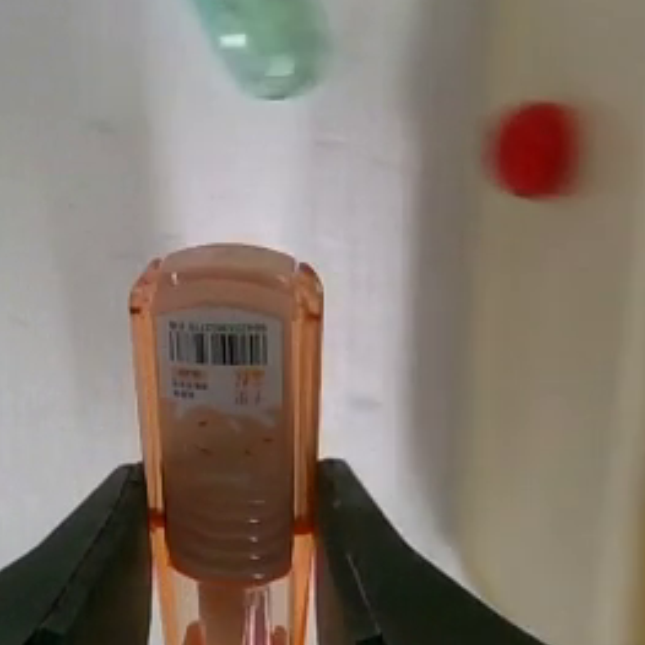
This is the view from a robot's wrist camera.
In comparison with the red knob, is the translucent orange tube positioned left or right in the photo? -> left
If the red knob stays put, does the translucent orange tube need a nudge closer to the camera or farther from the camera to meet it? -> farther
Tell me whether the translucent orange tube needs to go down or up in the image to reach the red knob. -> up
